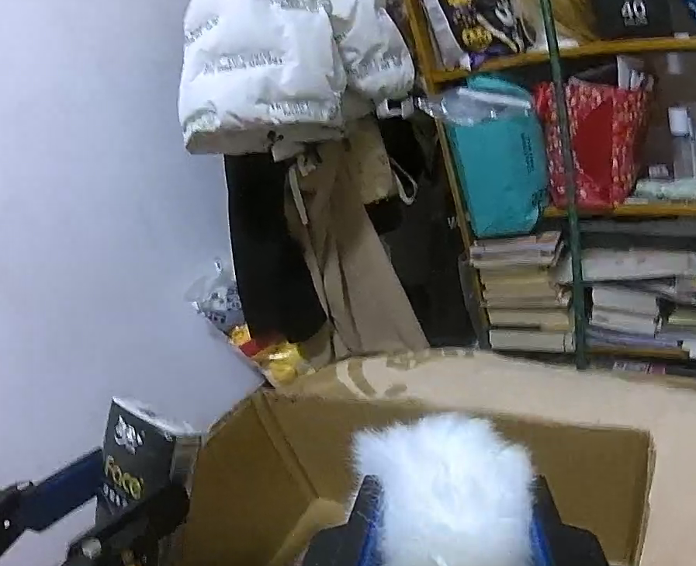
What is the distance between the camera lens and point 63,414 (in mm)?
996

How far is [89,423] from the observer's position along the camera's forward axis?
103.9cm

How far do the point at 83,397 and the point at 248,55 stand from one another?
847 millimetres

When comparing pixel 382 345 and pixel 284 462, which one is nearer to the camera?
pixel 284 462

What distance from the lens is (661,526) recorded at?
224 millimetres

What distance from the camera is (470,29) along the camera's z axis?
2.819ft

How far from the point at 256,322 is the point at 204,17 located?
69.2 cm

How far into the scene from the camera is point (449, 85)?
3.098ft

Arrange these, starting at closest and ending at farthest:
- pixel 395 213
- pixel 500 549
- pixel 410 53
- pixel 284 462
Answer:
pixel 500 549
pixel 284 462
pixel 410 53
pixel 395 213

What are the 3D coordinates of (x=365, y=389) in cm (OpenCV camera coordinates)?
(1.8, 11.9, 53.1)

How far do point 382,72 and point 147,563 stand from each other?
90.6 cm

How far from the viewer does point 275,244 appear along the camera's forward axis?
3.468ft

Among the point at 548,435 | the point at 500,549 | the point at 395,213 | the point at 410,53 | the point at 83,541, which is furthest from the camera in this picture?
the point at 395,213

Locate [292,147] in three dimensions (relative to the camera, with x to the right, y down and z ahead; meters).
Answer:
(-0.123, -0.284, 0.982)

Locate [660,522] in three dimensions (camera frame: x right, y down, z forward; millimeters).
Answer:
(195, 148, 227)

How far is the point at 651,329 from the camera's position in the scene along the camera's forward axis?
2.851ft

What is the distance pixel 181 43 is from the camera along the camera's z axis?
118.5 cm

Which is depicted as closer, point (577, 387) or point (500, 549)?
point (500, 549)

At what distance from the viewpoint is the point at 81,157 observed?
1.04 m

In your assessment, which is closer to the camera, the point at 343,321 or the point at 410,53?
the point at 410,53

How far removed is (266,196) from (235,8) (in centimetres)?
42.6

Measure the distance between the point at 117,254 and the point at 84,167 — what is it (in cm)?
23.9

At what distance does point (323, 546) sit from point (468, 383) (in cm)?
39.9
